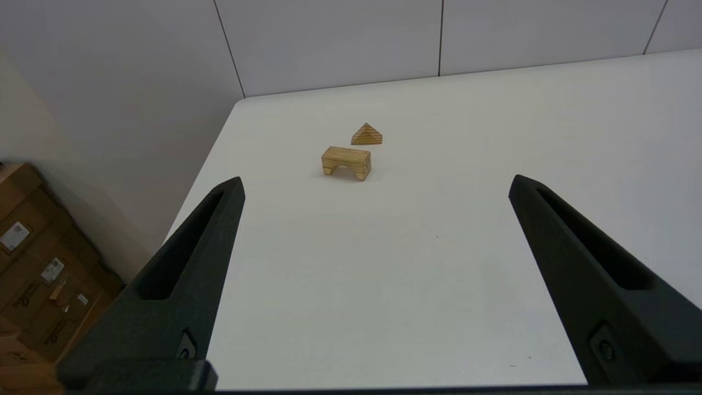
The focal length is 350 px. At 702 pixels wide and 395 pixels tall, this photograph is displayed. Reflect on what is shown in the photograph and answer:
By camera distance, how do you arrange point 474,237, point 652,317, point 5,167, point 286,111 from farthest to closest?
point 5,167 > point 286,111 > point 474,237 > point 652,317

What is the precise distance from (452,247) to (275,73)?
517mm

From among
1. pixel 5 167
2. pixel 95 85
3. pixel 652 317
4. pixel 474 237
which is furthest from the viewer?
pixel 5 167

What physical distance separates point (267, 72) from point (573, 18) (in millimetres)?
581

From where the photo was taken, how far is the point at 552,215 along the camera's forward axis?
0.098 meters

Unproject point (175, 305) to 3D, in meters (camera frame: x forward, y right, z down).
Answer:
(0.073, -0.037, 0.021)

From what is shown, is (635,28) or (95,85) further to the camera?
(95,85)

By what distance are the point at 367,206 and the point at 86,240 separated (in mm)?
1070

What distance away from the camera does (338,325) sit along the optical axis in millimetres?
324

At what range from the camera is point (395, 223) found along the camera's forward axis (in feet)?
1.352

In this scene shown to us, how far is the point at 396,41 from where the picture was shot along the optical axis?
26.13 inches

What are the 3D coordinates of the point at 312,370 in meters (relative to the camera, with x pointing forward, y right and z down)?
(0.295, -0.037, 0.140)

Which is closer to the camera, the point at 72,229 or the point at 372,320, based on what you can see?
the point at 372,320

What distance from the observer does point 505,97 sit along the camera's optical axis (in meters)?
0.610

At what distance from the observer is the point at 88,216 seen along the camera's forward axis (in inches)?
40.12

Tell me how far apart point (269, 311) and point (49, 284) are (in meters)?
0.980

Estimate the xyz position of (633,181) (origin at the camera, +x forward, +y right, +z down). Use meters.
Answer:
(0.428, 0.338, -0.026)

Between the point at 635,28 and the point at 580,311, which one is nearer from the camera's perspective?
the point at 580,311

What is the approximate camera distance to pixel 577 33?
0.659m

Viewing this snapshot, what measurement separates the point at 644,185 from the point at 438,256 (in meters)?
0.276

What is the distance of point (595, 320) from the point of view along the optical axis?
0.079 meters

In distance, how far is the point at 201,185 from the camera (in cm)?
50.2

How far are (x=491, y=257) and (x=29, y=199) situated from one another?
1.107 m
